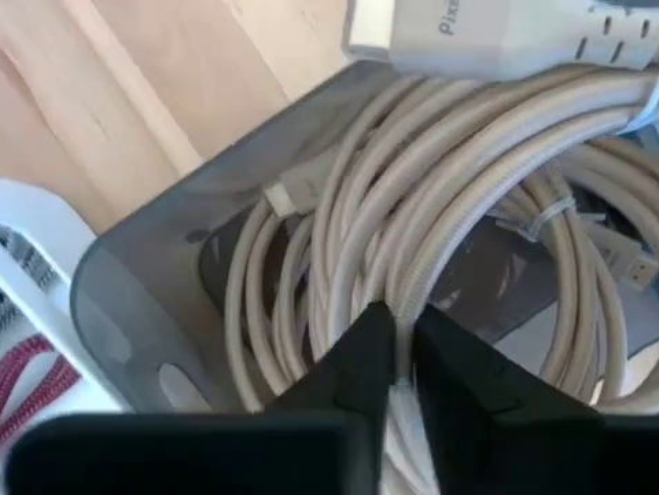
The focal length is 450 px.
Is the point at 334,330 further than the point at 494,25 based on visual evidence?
Yes

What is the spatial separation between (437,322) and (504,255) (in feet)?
0.399

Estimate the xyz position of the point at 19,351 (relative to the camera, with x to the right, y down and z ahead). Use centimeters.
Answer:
(-12.8, 4.3, 19.4)

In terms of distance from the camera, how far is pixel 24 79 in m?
0.200

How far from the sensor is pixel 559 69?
0.311 ft

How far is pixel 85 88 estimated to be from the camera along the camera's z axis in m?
0.201

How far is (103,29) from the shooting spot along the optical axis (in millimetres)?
199

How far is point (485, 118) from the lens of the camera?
0.099 metres

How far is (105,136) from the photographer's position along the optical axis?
0.667 ft

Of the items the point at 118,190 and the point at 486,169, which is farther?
the point at 118,190

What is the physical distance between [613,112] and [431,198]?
0.144 feet

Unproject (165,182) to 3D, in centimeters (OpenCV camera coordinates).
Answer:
(-7.3, -2.9, 20.6)

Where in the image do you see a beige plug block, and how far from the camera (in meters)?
(475, 33), 0.089 meters

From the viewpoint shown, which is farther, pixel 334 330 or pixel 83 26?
pixel 83 26

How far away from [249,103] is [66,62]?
7.9cm

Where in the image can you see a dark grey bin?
[144,288]

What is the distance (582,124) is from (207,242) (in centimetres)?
15.5

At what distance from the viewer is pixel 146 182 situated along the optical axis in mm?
206

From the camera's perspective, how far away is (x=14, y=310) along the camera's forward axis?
0.196 metres
